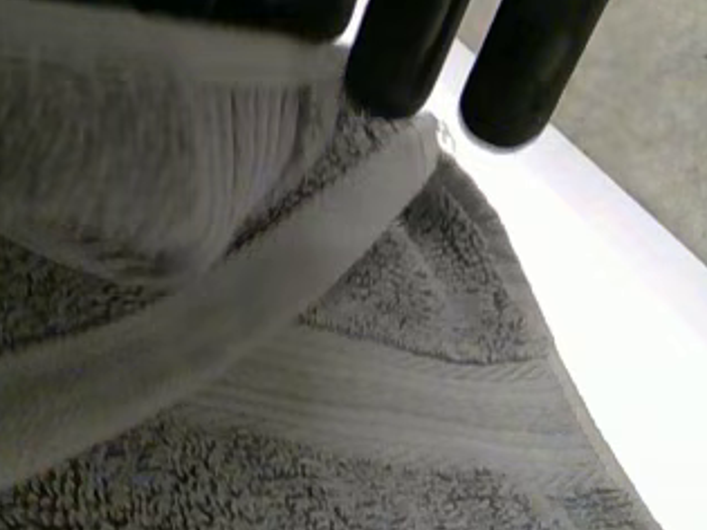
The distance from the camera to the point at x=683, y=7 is 23.9 inches.
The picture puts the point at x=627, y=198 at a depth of 23.9 inches.
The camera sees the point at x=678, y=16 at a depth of 24.0 inches.
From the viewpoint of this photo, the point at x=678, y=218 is 23.7 inches away.
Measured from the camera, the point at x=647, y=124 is 24.3 inches away.
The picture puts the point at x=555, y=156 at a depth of 22.4 inches.
